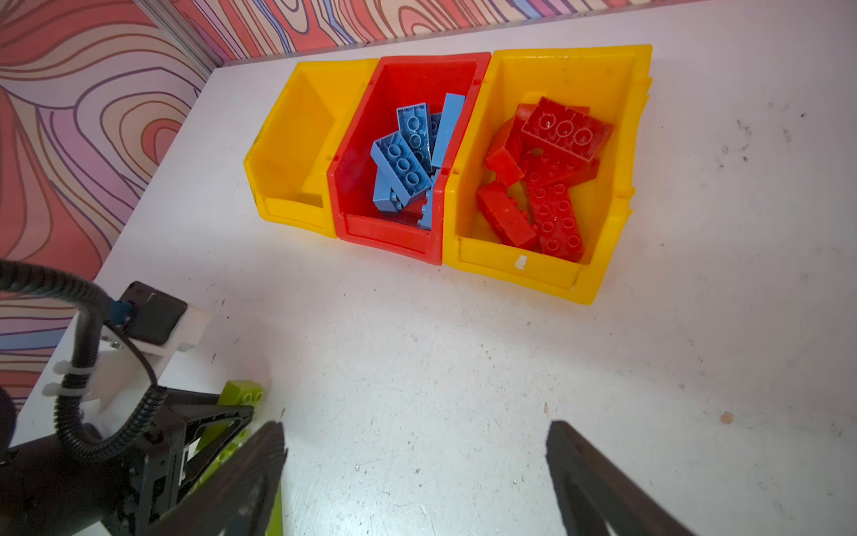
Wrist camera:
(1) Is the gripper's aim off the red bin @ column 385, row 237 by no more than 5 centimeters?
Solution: Yes.
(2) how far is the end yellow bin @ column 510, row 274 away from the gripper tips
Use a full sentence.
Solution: Measured at the fingertips, my distance to the end yellow bin @ column 510, row 274 is 17.6 centimeters.
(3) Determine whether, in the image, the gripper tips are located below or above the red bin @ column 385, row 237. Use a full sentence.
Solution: In the image, the gripper tips are below the red bin @ column 385, row 237.
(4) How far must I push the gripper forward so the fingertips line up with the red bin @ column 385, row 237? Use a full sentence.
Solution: Along where the gripper points, the separation between its tips and the red bin @ column 385, row 237 is 21.2 centimeters.
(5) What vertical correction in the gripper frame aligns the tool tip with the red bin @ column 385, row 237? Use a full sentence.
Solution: For the arm to point straight at the red bin @ column 385, row 237, its up/down shift in the end effector's frame is 2.1 centimeters down.
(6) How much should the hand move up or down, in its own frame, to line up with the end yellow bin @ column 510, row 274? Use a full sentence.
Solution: The gripper's vertical error to the end yellow bin @ column 510, row 274, expressed in its own frame, is 2.8 centimeters down.
